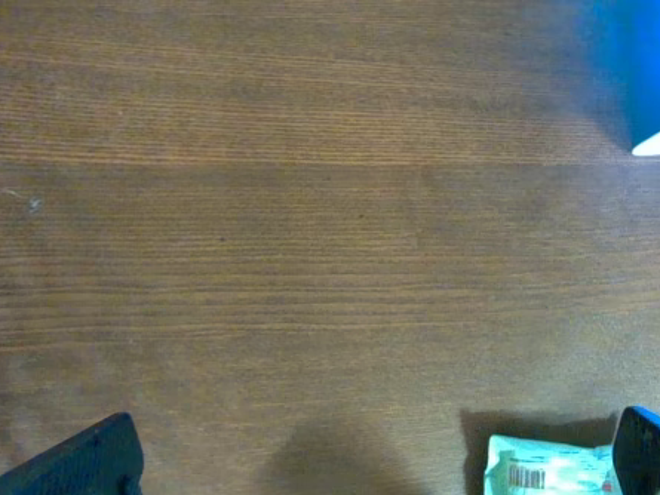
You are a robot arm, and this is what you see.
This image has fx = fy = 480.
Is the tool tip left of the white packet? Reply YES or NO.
YES
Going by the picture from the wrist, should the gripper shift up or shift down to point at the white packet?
down
